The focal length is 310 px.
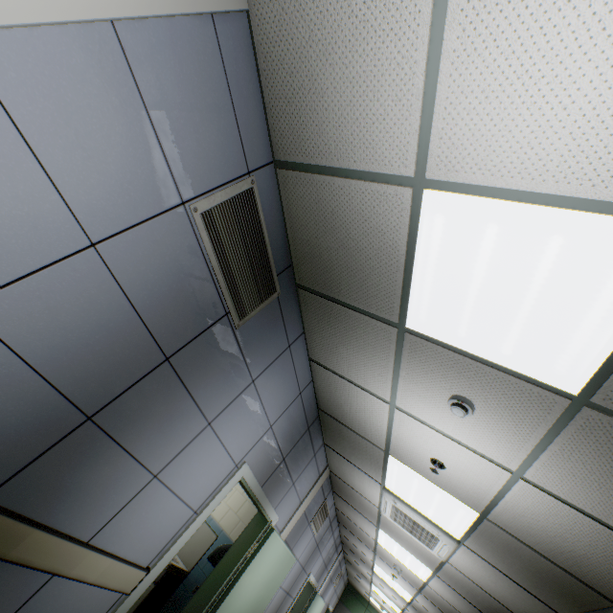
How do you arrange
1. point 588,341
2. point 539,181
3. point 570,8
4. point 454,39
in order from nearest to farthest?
point 570,8, point 454,39, point 539,181, point 588,341

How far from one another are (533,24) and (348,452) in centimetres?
435

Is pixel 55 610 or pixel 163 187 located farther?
pixel 55 610

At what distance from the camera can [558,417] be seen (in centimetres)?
177

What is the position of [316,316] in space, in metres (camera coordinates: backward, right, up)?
(-2.75, 0.09, -0.09)

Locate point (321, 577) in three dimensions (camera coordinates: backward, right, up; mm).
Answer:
(-8195, 397, -7235)

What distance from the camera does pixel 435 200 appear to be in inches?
58.7

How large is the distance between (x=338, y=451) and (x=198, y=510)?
2229 millimetres

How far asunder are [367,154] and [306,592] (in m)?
10.4

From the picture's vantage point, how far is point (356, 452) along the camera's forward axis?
401 cm

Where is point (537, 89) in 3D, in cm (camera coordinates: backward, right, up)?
(-105, 79, 74)

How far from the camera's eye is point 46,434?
1.52 metres

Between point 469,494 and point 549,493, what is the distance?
2.65 ft

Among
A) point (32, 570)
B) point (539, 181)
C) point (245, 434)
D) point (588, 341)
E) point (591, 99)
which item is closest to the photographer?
point (591, 99)

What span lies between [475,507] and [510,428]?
1413mm

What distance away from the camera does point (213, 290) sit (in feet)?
6.61

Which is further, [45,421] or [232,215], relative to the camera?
[232,215]

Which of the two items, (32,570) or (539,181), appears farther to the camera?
(32,570)

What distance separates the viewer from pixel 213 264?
193 cm

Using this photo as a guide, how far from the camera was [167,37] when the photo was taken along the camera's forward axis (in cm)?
134

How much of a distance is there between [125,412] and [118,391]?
172mm

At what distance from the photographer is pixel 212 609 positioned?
3557 millimetres

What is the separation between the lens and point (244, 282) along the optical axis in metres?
2.20
